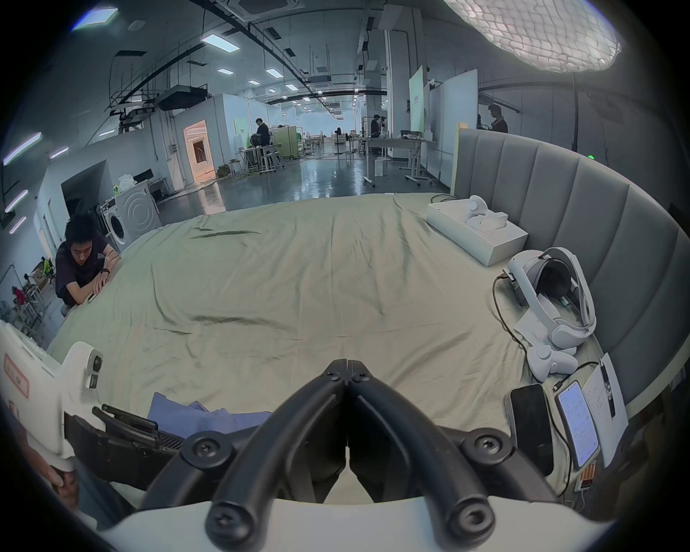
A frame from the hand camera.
What's the camera depth reading for pixel (x=199, y=326)?
Answer: Looks like 34 cm.
Report the depth difference of pixel (x=239, y=174) with respect to pixel (x=337, y=428).
Answer: Pixel (x=239, y=174) sits 508 cm further back.
Range to pixel (x=414, y=127)?
Answer: The camera is 315 cm from pixel (x=414, y=127).
